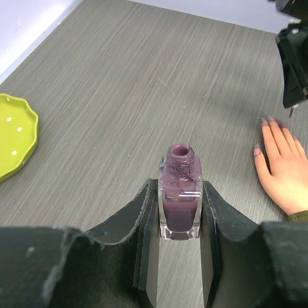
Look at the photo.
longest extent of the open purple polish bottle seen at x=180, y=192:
2 in
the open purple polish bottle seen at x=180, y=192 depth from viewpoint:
4 in
